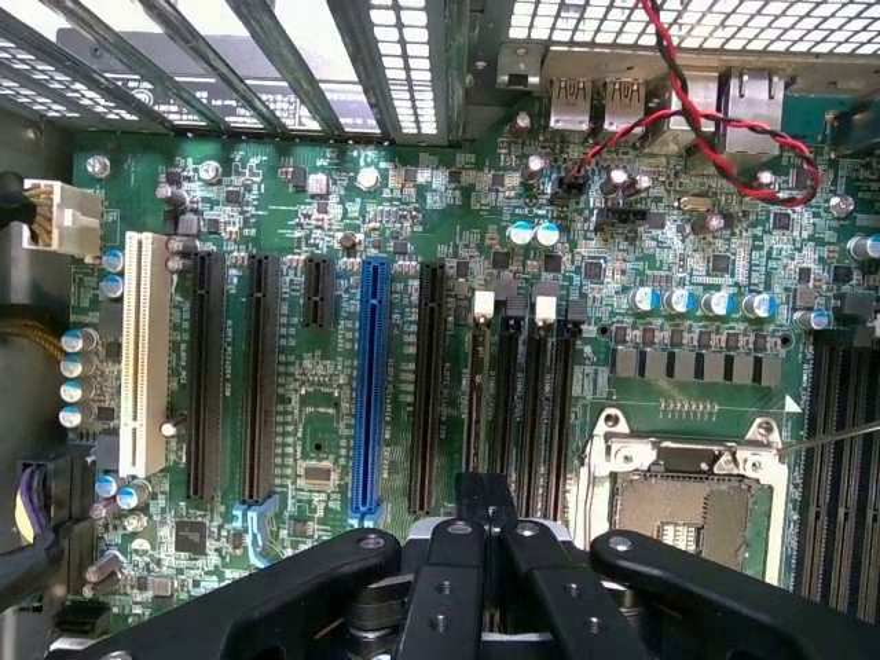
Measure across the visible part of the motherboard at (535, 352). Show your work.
True span ≈ 26.8 cm
Opposite edges: (90, 380), (813, 335)
Span in pixels = √((813 - 90)² + (380 - 335)²) = 724 px
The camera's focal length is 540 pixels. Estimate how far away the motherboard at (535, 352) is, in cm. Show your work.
Depth = focal length × true span / span in pixels = 540 × 26.8 / 724 = 20.0 cm
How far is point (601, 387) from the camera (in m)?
0.198
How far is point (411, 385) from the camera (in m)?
0.199
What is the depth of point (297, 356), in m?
0.201
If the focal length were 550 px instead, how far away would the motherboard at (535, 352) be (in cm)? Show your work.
Depth = focal length × true span / span in pixels = 550 × 26.8 / 724 = 20.4 cm
